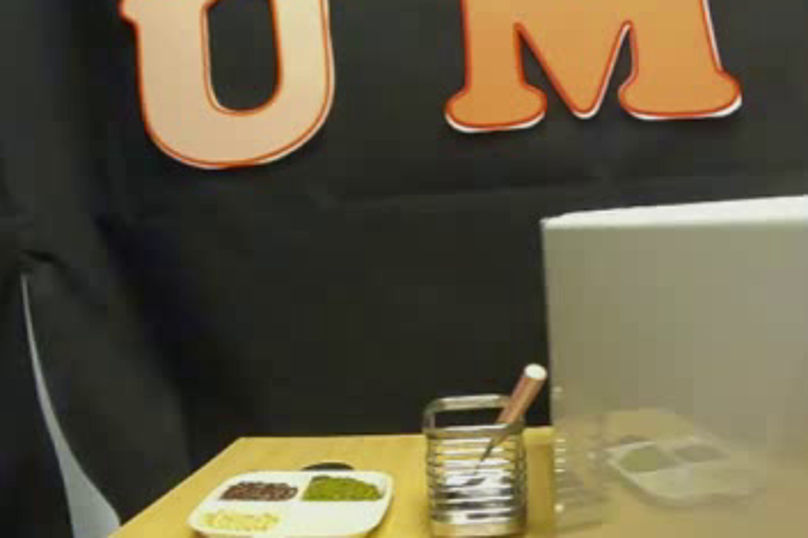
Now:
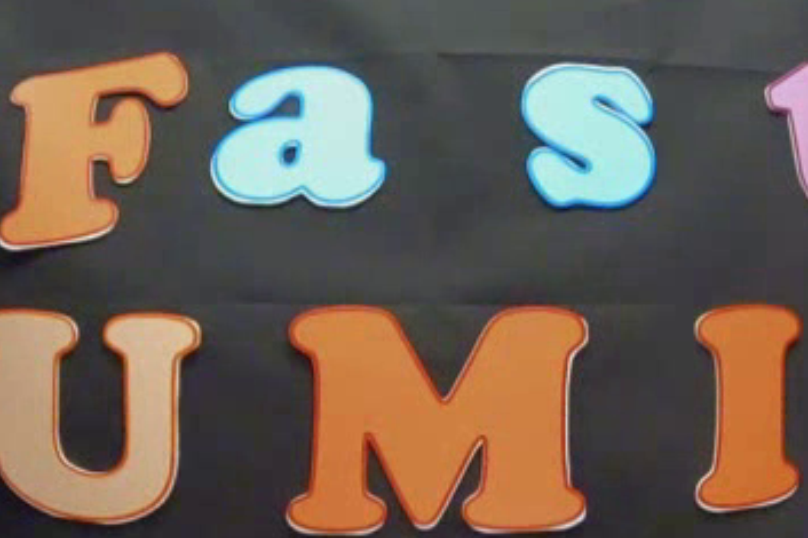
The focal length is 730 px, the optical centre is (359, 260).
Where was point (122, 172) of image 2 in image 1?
out of view
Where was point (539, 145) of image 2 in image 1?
out of view
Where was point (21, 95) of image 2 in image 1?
out of view
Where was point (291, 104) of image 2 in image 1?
out of view
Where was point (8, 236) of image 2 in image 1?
out of view
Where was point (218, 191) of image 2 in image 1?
out of view
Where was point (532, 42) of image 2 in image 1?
out of view
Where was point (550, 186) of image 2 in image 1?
out of view
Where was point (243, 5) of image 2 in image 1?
out of view
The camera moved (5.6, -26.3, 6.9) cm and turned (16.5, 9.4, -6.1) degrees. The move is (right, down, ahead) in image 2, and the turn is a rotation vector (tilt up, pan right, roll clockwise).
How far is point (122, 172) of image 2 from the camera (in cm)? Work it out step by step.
Match in image 1: out of view, so can't triangulate
Estimated depth: about 92.1 cm
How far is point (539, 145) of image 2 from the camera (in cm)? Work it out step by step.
Match in image 1: out of view, so can't triangulate
Estimated depth: about 92.5 cm
